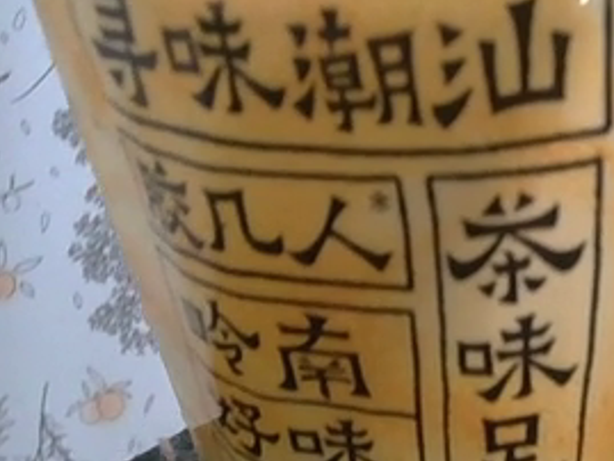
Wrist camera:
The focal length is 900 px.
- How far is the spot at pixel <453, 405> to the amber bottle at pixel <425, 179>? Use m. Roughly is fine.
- roughly 0.02 meters
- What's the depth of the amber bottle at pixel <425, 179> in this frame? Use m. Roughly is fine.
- roughly 0.05 meters
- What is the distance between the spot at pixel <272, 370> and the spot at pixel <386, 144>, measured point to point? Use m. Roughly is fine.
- roughly 0.02 meters
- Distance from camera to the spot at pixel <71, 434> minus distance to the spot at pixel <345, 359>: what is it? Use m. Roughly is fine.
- roughly 0.28 meters
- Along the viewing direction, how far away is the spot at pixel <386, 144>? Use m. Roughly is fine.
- roughly 0.05 meters
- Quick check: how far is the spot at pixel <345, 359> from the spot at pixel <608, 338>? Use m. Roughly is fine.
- roughly 0.02 meters
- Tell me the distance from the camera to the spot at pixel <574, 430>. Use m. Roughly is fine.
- roughly 0.07 meters
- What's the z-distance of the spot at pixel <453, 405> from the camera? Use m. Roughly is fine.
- roughly 0.06 meters
